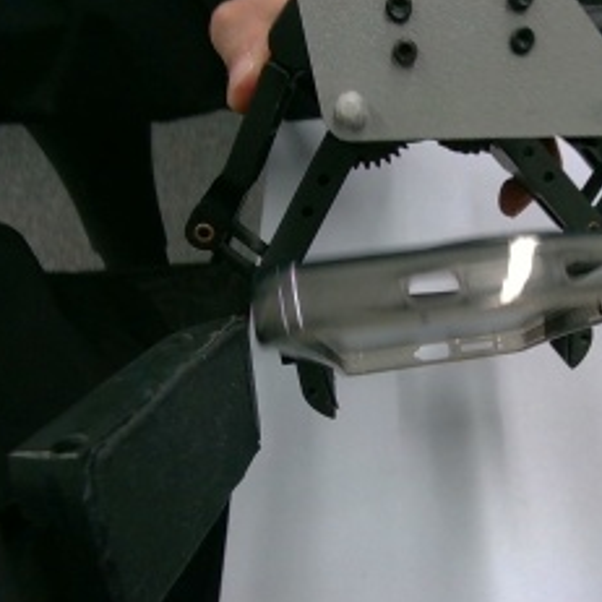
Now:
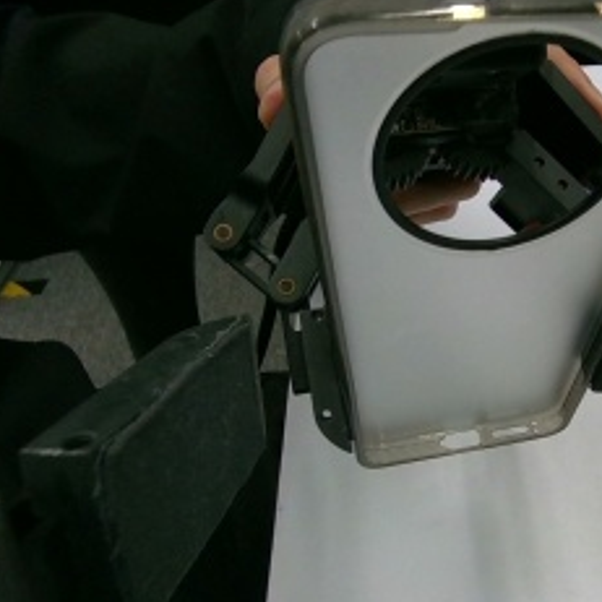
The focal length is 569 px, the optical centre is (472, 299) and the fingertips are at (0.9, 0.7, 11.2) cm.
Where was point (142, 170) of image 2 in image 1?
[86, 40]
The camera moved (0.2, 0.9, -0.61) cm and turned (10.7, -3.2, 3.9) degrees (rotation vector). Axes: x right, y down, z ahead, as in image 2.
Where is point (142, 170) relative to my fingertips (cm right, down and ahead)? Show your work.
Match in image 1: (86, 40)
Lens distortion: small, but there's too little parallax to triangulate reliably
Estimated depth ≈ 28.7 cm
Right of the camera ≈ -16.9 cm
Down from the camera ≈ -6.5 cm
From the fingertips = (right, down, depth) - fingertips = (-16.9, -6.5, 28.7) - (0.9, 0.7, 11.2) = (-17.8, -7.2, 17.5) cm
Between the fingers? no
